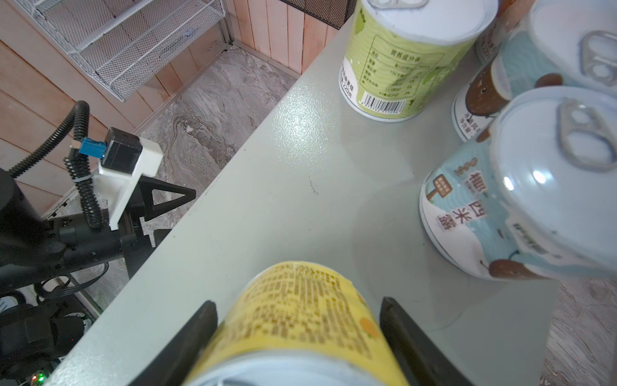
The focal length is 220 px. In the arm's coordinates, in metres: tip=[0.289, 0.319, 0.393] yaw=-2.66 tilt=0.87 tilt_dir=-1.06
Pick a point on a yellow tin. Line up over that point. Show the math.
Yellow tin: at (300, 337)
Spot straight below the gripper: (290, 312)
Gap right in the picture ≈ 0.004 m
Gap up in the picture ≈ -0.003 m
Picture right, in the arm's axes = (cos(yaw), sin(yaw)) = (cos(-2.66), sin(-2.66)) = (-0.886, -0.463)
Picture up, in the arm's axes = (-sin(yaw), cos(yaw)) = (0.463, -0.886)
Move = gap right * picture right + gap up * picture up = 0.004 * (-0.886, -0.463) + (-0.003) * (0.463, -0.886) = (-0.005, 0.001) m
New position = tip + move = (0.289, 0.319) + (-0.005, 0.001) = (0.284, 0.320) m
Length of the move = sqrt((-0.005)^2 + 0.001^2) = 0.005 m
Lined up before moving (within 0.02 m)? 0.005 < 0.02, so yes
